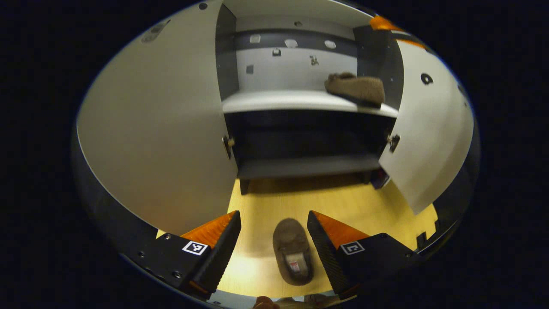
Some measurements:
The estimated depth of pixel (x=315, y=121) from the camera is 570 millimeters.
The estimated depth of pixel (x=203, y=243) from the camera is 67 millimeters.
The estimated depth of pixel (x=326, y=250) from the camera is 71 millimeters.
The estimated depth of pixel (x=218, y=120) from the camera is 260 millimeters.
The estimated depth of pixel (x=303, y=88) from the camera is 475 millimeters.
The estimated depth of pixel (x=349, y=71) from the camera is 406 millimeters.
